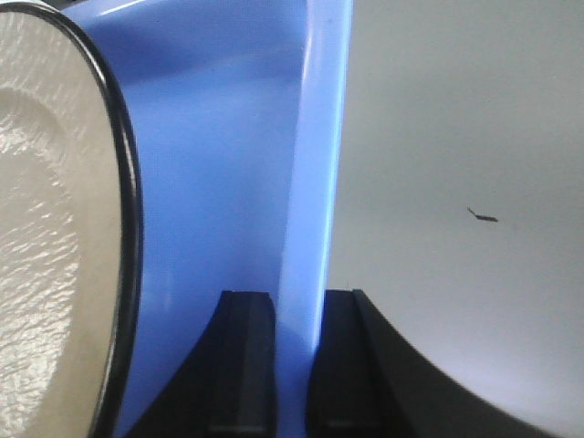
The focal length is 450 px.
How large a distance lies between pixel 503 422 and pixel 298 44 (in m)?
0.139

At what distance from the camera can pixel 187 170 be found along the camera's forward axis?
0.578 ft

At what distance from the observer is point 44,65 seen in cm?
15.1

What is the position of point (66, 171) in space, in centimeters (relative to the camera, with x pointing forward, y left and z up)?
(14.9, 7.4, 1.1)

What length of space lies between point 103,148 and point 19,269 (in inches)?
2.57

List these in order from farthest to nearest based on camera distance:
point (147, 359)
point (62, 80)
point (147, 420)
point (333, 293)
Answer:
point (147, 359), point (62, 80), point (333, 293), point (147, 420)

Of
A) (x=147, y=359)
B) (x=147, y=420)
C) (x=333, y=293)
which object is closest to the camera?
(x=147, y=420)

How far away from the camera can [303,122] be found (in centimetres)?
10.7

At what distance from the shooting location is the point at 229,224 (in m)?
0.166

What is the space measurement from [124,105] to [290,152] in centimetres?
7.2

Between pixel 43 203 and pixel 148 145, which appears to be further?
pixel 148 145

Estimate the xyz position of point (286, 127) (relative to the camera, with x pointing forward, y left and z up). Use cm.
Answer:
(17.5, 0.2, 3.0)

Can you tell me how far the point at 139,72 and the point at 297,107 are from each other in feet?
0.222

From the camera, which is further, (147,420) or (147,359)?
(147,359)

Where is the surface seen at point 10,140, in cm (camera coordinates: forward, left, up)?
(17.2, 10.7, 2.4)

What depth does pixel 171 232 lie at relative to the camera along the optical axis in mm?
177

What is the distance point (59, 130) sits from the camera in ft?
0.492

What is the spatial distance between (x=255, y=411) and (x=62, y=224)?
111mm

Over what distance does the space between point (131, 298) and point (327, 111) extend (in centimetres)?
6.0

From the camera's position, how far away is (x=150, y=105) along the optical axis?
0.194 metres

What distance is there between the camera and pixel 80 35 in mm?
134

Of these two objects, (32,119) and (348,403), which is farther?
(32,119)

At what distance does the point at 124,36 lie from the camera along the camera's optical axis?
0.571 feet
